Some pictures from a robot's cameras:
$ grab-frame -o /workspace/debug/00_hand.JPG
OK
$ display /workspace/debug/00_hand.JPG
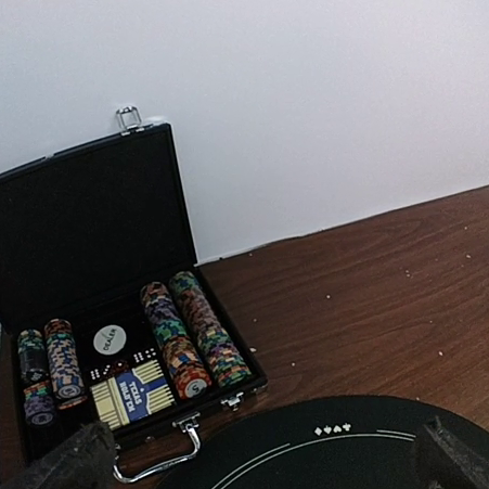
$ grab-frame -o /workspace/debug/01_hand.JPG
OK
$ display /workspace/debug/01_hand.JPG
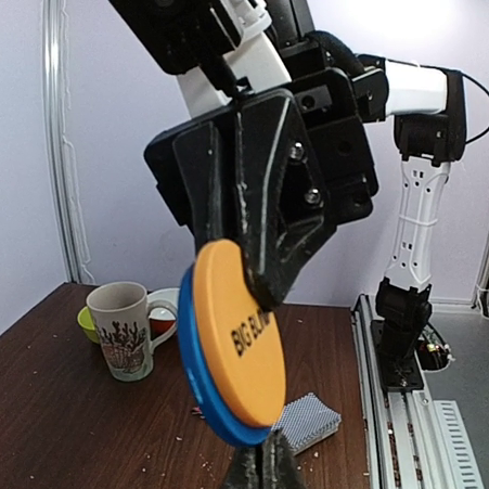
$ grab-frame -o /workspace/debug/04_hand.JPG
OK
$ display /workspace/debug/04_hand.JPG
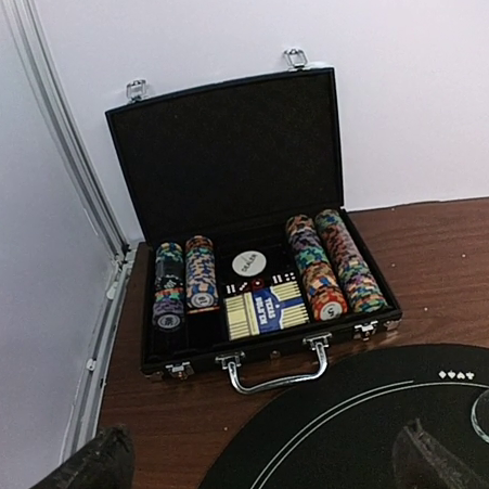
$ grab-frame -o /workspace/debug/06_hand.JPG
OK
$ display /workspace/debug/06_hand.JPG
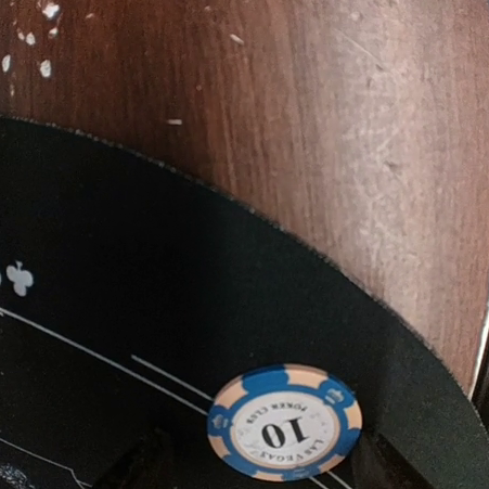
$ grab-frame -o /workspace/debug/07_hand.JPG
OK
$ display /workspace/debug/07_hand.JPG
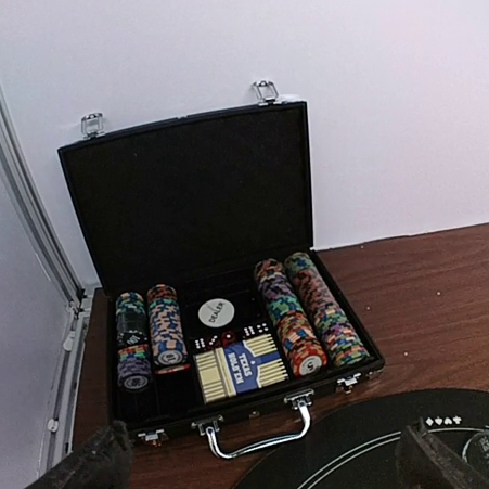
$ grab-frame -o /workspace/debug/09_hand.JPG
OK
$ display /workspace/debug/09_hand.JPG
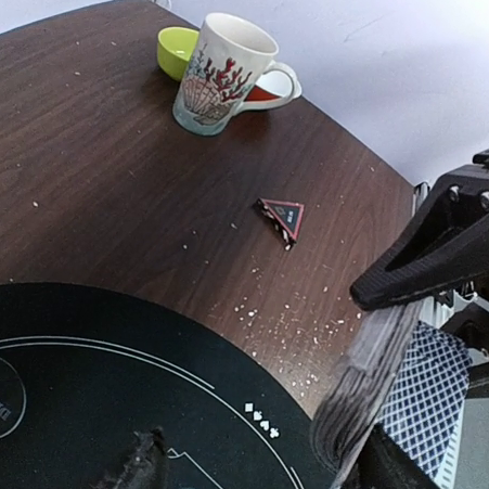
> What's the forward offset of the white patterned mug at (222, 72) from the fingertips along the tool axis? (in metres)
0.352 m.
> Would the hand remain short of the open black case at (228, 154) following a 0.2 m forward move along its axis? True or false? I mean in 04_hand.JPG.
True.
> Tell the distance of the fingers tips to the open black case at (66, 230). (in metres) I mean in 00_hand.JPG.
0.402 m.
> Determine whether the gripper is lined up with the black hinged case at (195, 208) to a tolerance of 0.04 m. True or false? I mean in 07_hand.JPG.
False.
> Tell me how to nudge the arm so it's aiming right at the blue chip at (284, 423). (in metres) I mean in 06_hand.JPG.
Right: 0.005 m / up: 0.013 m.
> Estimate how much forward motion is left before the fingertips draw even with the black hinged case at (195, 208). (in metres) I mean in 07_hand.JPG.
0.366 m.
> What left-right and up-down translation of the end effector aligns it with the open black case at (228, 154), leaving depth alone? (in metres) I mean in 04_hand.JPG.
Left: 0.050 m / up: 0.019 m.
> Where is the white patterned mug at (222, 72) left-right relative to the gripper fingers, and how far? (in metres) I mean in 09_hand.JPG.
Left: 0.047 m.
